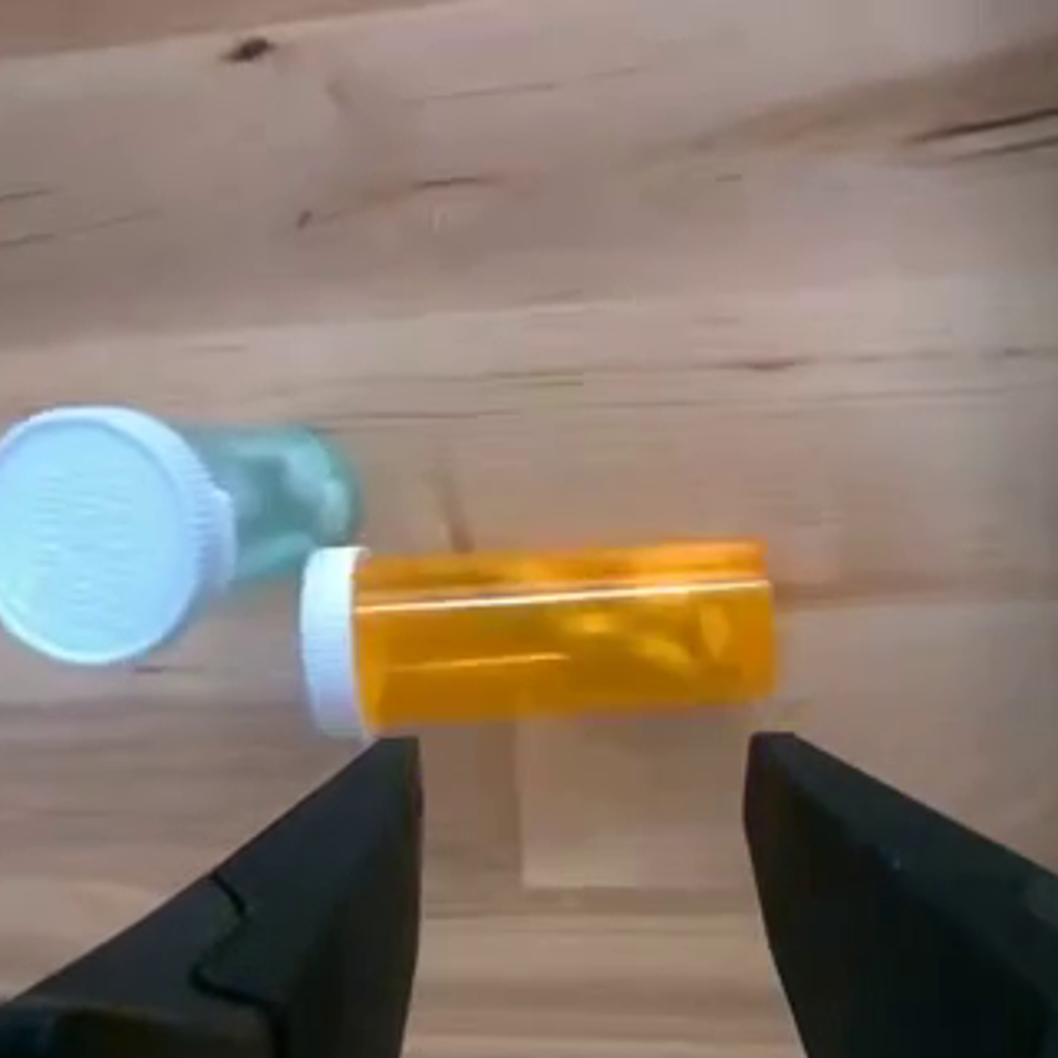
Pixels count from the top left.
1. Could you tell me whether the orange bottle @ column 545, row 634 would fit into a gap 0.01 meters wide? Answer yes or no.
No.
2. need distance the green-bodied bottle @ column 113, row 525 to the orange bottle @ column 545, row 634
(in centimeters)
Estimated: 6.1 centimeters.
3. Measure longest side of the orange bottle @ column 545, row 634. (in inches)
About 2.2 inches, I think.
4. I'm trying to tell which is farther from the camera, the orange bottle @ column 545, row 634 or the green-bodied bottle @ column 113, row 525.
The orange bottle lies farther out.
